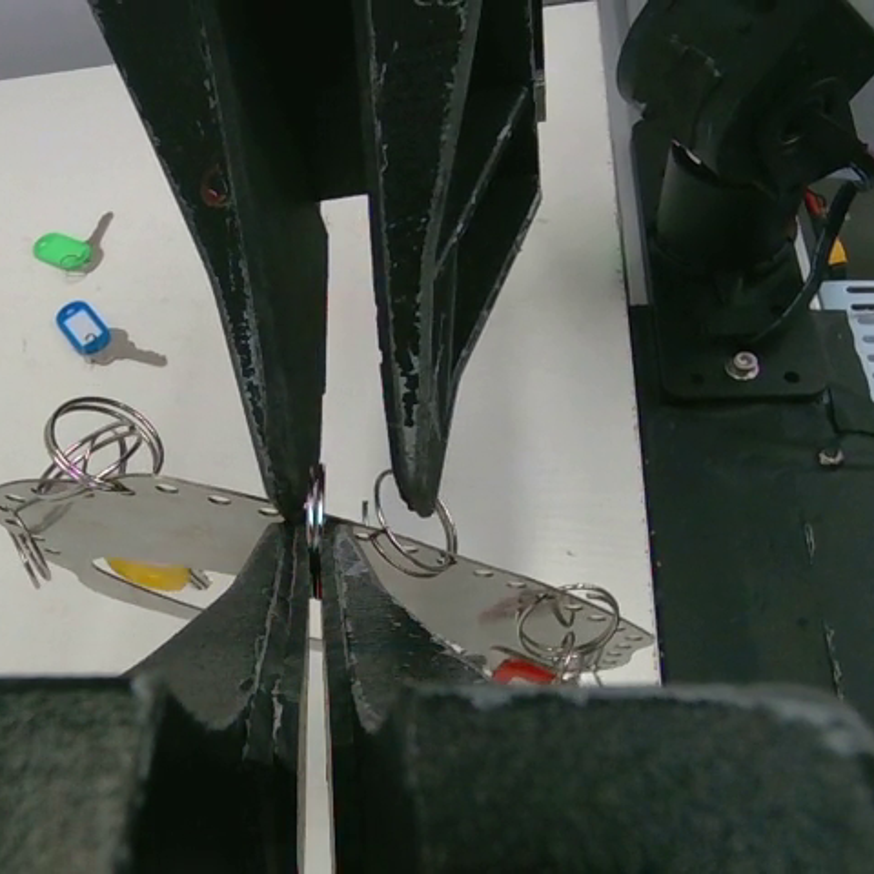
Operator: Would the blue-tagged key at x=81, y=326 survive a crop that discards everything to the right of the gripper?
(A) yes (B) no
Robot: A
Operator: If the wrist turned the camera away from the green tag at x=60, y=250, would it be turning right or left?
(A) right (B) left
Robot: A
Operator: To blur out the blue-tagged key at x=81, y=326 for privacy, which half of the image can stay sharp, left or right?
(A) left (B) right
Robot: B
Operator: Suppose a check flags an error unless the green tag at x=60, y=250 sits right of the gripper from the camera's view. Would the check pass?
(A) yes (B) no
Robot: B
